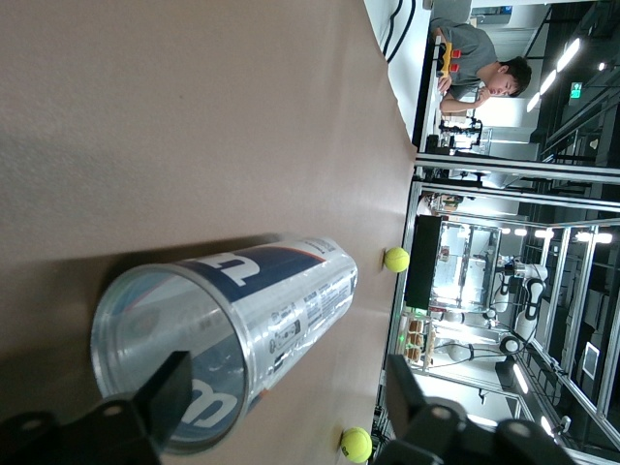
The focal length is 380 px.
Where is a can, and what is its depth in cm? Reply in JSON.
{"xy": [248, 310], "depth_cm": 15.5}
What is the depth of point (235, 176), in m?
0.25
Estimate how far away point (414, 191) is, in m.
1.97
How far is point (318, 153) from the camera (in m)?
0.40
